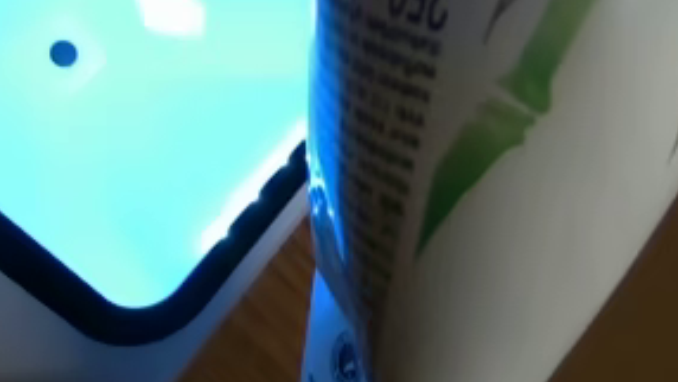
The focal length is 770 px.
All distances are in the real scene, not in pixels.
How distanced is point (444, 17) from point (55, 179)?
0.259 ft

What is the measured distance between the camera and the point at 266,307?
10.05 inches

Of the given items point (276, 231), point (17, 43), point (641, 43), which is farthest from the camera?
point (276, 231)

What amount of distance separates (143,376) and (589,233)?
0.09 meters

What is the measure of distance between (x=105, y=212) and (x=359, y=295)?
66 mm

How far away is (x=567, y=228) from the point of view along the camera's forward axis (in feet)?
0.23

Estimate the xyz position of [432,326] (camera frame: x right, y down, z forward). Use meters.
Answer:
(0.009, 0.013, 0.074)

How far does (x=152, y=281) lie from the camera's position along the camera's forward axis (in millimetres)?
139

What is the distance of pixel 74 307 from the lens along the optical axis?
13.1 centimetres

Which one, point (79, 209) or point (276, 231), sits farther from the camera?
point (276, 231)

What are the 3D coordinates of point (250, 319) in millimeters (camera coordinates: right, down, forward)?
(-27, 40, 249)

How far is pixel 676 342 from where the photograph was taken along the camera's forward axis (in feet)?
1.02

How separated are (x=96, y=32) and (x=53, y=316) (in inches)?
1.80

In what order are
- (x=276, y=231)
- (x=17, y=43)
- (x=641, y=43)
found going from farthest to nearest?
(x=276, y=231)
(x=17, y=43)
(x=641, y=43)

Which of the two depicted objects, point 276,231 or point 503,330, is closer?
point 503,330

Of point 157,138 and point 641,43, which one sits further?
point 157,138

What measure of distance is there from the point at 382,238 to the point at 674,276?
0.25m

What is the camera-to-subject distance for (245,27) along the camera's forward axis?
14.4 cm

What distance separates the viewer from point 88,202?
130mm

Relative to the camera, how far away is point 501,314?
0.07m

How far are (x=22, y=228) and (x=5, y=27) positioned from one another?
3.0 cm

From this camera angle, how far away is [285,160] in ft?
0.50

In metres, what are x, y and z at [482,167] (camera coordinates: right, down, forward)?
(0.014, -0.002, 0.071)
